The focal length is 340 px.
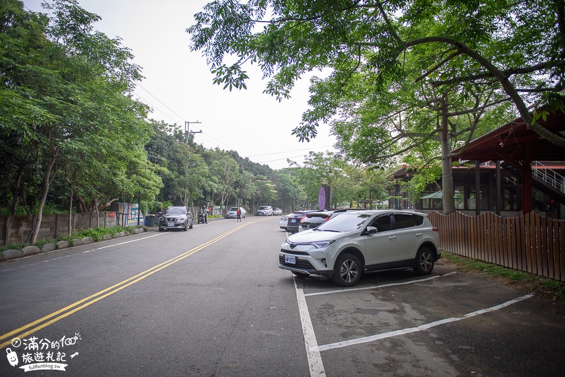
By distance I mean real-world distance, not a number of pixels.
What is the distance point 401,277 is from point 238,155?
60.0m

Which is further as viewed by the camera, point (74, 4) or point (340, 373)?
point (74, 4)

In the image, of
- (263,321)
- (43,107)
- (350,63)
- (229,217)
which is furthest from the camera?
(229,217)

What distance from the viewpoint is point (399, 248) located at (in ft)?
27.0

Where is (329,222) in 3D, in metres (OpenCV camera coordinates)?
(1.21, 0.87, 8.83)

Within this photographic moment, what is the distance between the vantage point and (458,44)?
6594 mm

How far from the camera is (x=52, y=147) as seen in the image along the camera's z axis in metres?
12.9

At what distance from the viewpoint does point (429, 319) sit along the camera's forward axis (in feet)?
17.7

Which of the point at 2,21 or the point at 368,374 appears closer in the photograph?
the point at 368,374

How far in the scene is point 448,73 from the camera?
22.5ft

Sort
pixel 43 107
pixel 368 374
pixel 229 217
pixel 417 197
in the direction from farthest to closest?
pixel 229 217, pixel 417 197, pixel 43 107, pixel 368 374

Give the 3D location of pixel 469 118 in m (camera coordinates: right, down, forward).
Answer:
(7.21, -2.67, 13.24)

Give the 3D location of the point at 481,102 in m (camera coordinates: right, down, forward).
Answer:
(7.84, -3.38, 13.54)

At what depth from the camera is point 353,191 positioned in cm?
3105

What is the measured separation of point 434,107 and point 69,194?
1754 cm

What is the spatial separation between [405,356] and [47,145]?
13689mm

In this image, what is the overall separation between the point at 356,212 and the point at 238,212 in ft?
99.7

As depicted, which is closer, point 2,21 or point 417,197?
point 2,21

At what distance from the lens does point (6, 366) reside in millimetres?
3617

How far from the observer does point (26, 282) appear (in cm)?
756

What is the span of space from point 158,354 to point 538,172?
24663mm

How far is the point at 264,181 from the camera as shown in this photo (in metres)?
63.8

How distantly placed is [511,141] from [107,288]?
11.6 metres
